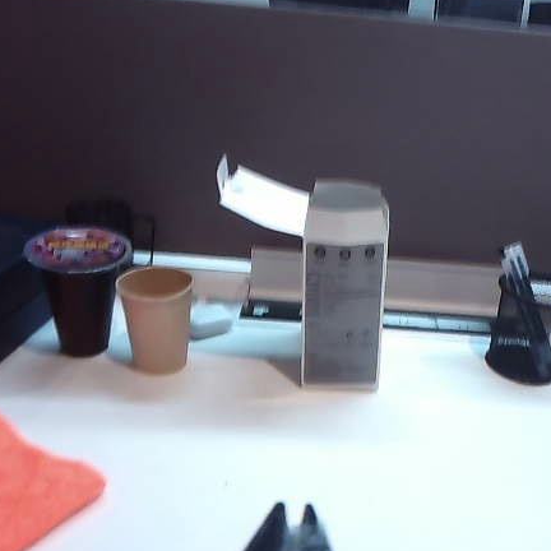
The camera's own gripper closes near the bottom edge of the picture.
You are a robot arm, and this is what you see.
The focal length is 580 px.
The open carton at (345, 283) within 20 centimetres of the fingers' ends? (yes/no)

No

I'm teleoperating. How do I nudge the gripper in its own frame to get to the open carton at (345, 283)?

0.2 centimetres right, 17.4 centimetres down, 41.2 centimetres forward

